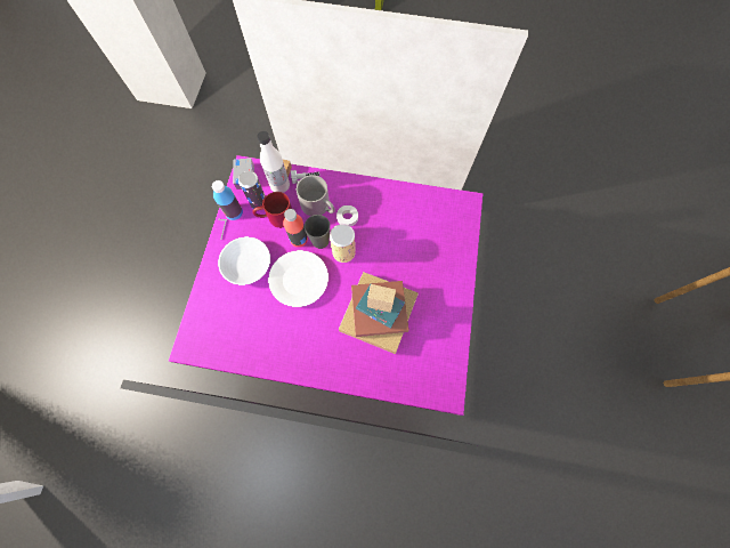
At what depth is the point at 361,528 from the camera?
1.58m

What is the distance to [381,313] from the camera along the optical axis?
1.04 meters

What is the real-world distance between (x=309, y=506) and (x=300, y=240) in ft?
3.64

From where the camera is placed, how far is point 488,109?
1327 millimetres

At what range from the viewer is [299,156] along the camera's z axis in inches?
69.54

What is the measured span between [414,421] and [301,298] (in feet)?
2.93

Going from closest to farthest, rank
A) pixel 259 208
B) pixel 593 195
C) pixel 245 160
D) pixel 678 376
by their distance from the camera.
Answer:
pixel 259 208 < pixel 245 160 < pixel 678 376 < pixel 593 195

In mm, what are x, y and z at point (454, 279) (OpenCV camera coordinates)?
(256, 15, 1161)

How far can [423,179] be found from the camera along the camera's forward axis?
1764mm

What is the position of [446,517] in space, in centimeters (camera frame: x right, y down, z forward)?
(32.0, 95.6, 159.5)

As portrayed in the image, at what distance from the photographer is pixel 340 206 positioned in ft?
4.06

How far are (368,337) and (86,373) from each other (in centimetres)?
143.7

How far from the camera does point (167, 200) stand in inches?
81.19

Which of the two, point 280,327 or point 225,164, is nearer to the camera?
point 280,327

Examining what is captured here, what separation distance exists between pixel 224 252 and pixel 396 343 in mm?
547

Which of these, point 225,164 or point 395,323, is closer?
point 395,323

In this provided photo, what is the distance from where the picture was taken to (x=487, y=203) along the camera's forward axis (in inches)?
81.47
